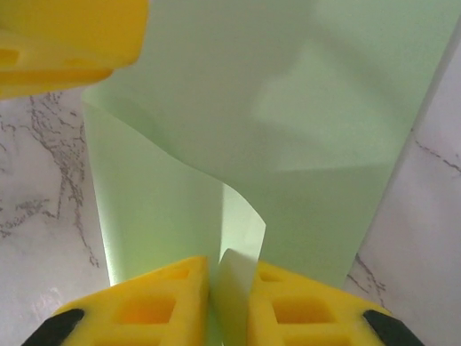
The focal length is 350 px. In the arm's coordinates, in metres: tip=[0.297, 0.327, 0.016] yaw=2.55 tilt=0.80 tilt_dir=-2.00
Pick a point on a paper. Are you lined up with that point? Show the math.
Paper: pixel (312, 57)
Spot straight below the gripper: (225, 275)
Error right in the picture ≈ 0.028 m
Error up in the picture ≈ 0.064 m
Picture right, in the arm's axes = (cos(yaw), sin(yaw)) = (cos(2.55), sin(2.55)) = (-0.830, 0.558)
Picture up, in the arm's axes = (-sin(yaw), cos(yaw)) = (-0.558, -0.830)
Move = error right × picture right + error up × picture up = 0.028 × (-0.830, 0.558) + 0.064 × (-0.558, -0.830) = (-0.059, -0.037) m
New position = tip + move = (0.297, 0.327) + (-0.059, -0.037) = (0.238, 0.290) m
Length of the move = √((-0.059)² + (-0.037)²) = 0.070 m
Lined up (within 0.02 m)? 0.070 ≥ 0.02, so no
